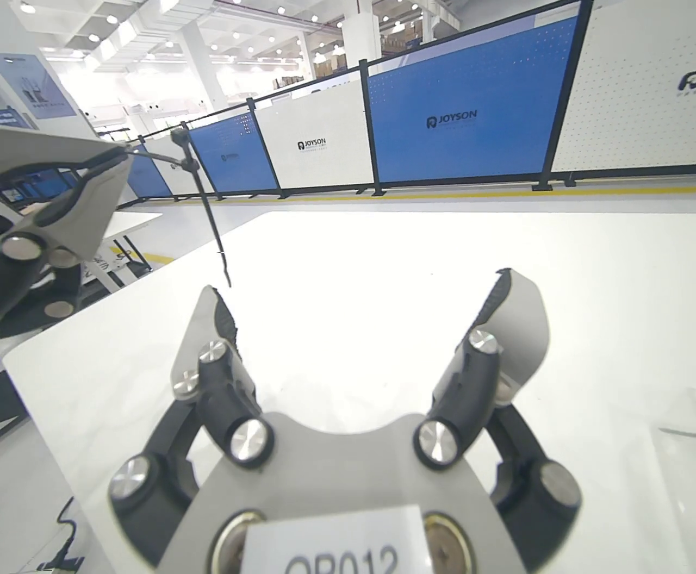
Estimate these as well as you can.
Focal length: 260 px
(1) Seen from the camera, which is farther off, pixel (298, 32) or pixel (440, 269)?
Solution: pixel (298, 32)
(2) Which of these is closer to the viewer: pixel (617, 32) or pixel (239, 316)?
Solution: pixel (239, 316)
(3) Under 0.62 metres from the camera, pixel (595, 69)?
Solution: no
